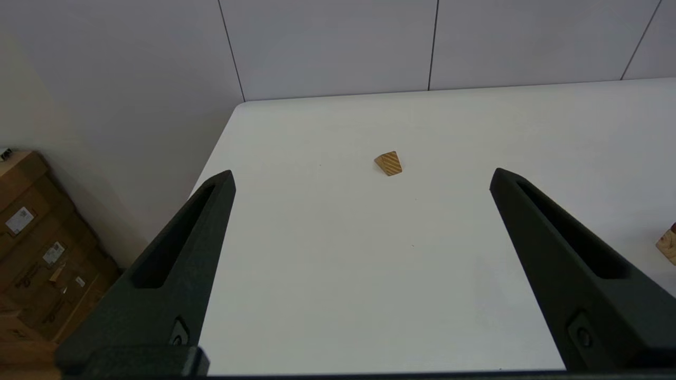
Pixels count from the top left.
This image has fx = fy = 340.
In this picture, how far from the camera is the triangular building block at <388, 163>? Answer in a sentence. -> The estimated depth of the triangular building block at <388, 163> from the camera is 526 mm.
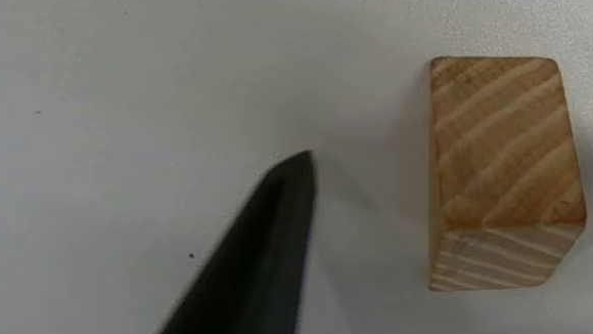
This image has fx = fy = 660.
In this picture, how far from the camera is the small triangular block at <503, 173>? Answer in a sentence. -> The estimated depth of the small triangular block at <503, 173> from the camera is 112 mm.
